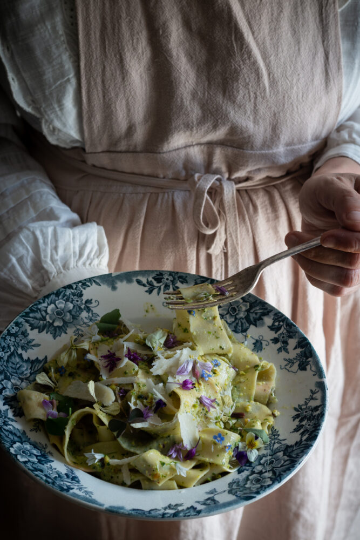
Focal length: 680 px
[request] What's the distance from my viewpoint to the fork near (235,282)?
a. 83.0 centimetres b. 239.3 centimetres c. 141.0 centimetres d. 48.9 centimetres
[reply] d. 48.9 centimetres
